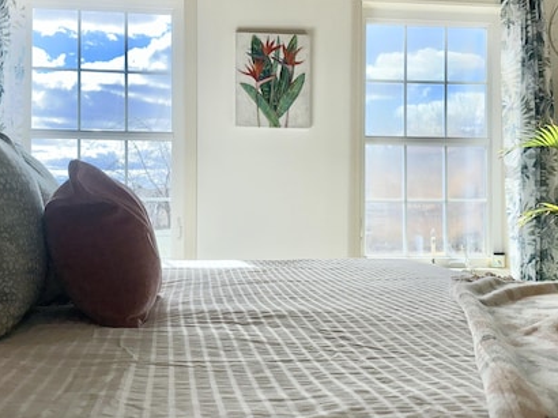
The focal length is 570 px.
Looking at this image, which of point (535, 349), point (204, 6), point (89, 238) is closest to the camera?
point (535, 349)

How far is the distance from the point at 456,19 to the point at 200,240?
2220 mm

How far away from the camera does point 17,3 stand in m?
3.17

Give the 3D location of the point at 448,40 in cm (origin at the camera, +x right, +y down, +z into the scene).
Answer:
(113, -113, 379)

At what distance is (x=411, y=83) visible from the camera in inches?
148

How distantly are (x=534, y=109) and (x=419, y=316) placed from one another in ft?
9.08

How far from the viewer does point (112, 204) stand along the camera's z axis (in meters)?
1.13

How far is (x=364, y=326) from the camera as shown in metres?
1.17

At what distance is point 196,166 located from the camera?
343 centimetres

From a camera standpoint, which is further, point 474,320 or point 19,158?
point 19,158

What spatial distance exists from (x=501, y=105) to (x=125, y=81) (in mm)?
2443

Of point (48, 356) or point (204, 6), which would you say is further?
point (204, 6)

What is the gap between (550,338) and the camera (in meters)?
0.93

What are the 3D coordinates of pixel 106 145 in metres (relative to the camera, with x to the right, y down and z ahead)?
(-1.06, -0.39, 3.49)

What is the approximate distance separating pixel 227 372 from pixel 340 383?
173 mm

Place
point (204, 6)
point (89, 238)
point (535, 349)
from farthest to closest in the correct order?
point (204, 6) → point (89, 238) → point (535, 349)

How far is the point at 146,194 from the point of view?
350 centimetres

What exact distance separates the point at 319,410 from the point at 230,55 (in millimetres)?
3019

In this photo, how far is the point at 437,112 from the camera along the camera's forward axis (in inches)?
149

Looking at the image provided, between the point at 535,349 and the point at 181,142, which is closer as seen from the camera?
the point at 535,349

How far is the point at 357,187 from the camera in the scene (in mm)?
3582

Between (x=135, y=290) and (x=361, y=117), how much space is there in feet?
8.77

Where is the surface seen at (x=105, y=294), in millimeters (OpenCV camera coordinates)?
(-339, 167, 1116)
